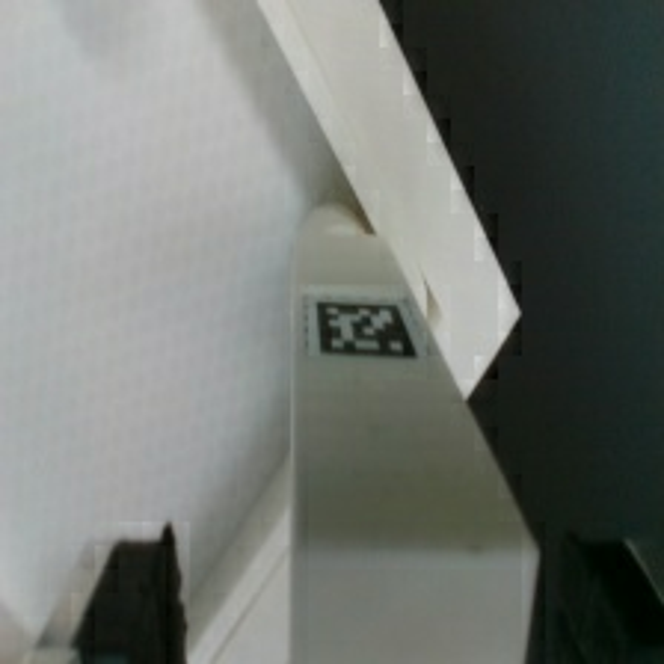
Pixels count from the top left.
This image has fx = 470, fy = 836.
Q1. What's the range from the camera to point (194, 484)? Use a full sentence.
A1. The distance from the camera to point (194, 484) is 7.7 inches.

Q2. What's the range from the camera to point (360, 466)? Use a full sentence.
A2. The distance from the camera to point (360, 466) is 2.6 inches.

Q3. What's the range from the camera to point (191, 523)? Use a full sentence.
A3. The distance from the camera to point (191, 523) is 7.8 inches.

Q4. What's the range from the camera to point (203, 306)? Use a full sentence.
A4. The distance from the camera to point (203, 306) is 7.2 inches.

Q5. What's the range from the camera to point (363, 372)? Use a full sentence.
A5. The distance from the camera to point (363, 372) is 3.4 inches.

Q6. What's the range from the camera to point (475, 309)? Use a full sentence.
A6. The distance from the camera to point (475, 309) is 6.5 inches.

